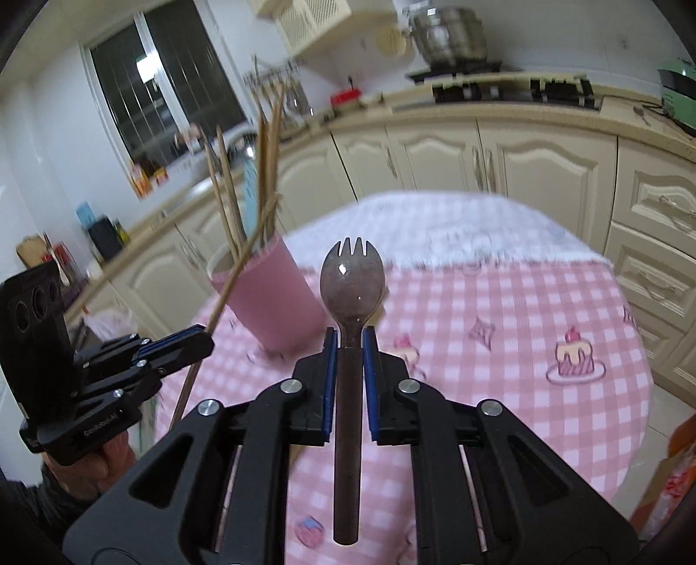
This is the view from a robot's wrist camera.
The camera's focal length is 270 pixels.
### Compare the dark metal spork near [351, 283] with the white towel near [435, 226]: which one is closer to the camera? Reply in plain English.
The dark metal spork is closer.

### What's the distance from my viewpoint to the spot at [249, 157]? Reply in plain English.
Roughly 118.7 cm.

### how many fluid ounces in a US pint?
16 fl oz

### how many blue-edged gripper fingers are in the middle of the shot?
two

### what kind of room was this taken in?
a kitchen

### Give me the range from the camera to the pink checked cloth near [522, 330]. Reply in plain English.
I'd estimate 18.9 cm.

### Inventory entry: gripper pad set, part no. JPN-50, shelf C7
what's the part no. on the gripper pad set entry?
JPN-50

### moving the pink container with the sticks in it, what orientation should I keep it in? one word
Upright

